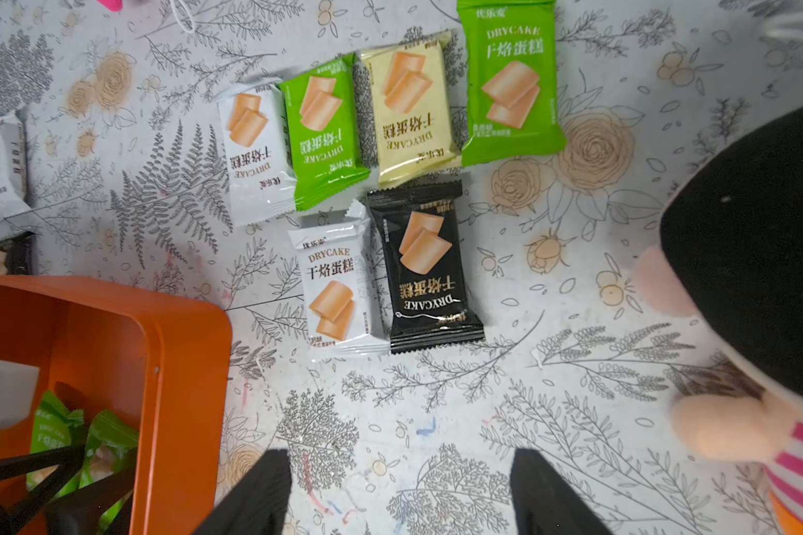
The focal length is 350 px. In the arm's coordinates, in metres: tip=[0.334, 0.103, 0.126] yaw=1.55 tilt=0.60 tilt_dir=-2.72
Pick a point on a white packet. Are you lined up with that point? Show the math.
White packet: at (331, 247)
Where the gripper would land if lowered vertically: (456, 378)
Offset right in the picture ≈ -0.072 m
Offset up in the picture ≈ 0.071 m
Picture right, in the arm's axes = (cos(yaw), sin(yaw)) = (cos(1.55), sin(1.55)) = (0.021, 1.000)
Picture up, in the arm's axes = (-sin(yaw), cos(yaw)) = (-1.000, 0.021)
Move = offset right × picture right + offset up × picture up = -0.072 × (0.021, 1.000) + 0.071 × (-1.000, 0.021) = (-0.073, -0.071) m
Goal = tip + move = (0.334, 0.103) + (-0.073, -0.071) = (0.261, 0.032) m
Distance to move = √((-0.073)² + (-0.071)²) = 0.102 m
Lined up (within 0.02 m)? 0.102 ≥ 0.02, so no
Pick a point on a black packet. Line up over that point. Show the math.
Black packet: at (434, 318)
Where the gripper would land if lowered vertically: (456, 378)
Offset right in the picture ≈ -0.010 m
Offset up in the picture ≈ 0.033 m
Picture right, in the arm's axes = (cos(yaw), sin(yaw)) = (cos(1.55), sin(1.55)) = (0.021, 1.000)
Picture up, in the arm's axes = (-sin(yaw), cos(yaw)) = (-1.000, 0.021)
Move = offset right × picture right + offset up × picture up = -0.010 × (0.021, 1.000) + 0.033 × (-1.000, 0.021) = (-0.033, -0.009) m
Goal = tip + move = (0.334, 0.103) + (-0.033, -0.009) = (0.301, 0.094) m
Distance to move = √((-0.033)² + (-0.009)²) = 0.034 m
Lined up already (within 0.02 m)? 0.034 ≥ 0.02, so no
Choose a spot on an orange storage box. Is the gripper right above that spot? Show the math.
Orange storage box: at (128, 351)
Where the gripper would land if lowered vertically: (456, 378)
Offset right in the picture ≈ -0.256 m
Offset up in the picture ≈ 0.002 m
Picture right, in the arm's axes = (cos(yaw), sin(yaw)) = (cos(1.55), sin(1.55)) = (0.021, 1.000)
Picture up, in the arm's axes = (-sin(yaw), cos(yaw)) = (-1.000, 0.021)
Move = offset right × picture right + offset up × picture up = -0.256 × (0.021, 1.000) + 0.002 × (-1.000, 0.021) = (-0.007, -0.256) m
Goal = tip + move = (0.334, 0.103) + (-0.007, -0.256) = (0.327, -0.153) m
Distance to move = √((-0.007)² + (-0.256)²) = 0.256 m
Lined up (within 0.02 m)? 0.256 ≥ 0.02, so no
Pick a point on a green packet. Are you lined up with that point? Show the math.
Green packet: at (506, 17)
Where the gripper would land if lowered vertically: (456, 378)
Offset right in the picture ≈ 0.030 m
Offset up in the picture ≈ 0.179 m
Picture right, in the arm's axes = (cos(yaw), sin(yaw)) = (cos(1.55), sin(1.55)) = (0.021, 1.000)
Picture up, in the arm's axes = (-sin(yaw), cos(yaw)) = (-1.000, 0.021)
Move = offset right × picture right + offset up × picture up = 0.030 × (0.021, 1.000) + 0.179 × (-1.000, 0.021) = (-0.178, 0.034) m
Goal = tip + move = (0.334, 0.103) + (-0.178, 0.034) = (0.156, 0.137) m
Distance to move = √((-0.178)² + 0.034²) = 0.181 m
Lined up (within 0.02 m)? 0.181 ≥ 0.02, so no
